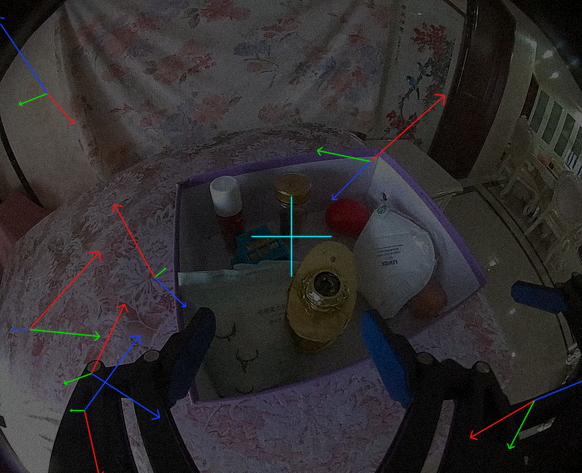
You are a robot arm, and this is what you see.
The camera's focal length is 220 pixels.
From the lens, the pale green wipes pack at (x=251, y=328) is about 17.8 centimetres away.
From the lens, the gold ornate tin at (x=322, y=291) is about 20.1 centimetres away.
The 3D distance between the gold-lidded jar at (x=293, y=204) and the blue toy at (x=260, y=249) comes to 6.6 centimetres.
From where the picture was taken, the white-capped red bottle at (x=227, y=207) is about 24.0 centimetres away.
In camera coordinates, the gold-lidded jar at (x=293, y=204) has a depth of 26.1 centimetres.
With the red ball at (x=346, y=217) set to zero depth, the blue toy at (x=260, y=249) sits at -5.0 centimetres.
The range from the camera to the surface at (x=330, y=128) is 58.5 centimetres.
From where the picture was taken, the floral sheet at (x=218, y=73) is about 54.0 centimetres away.
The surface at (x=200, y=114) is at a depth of 64.1 centimetres.
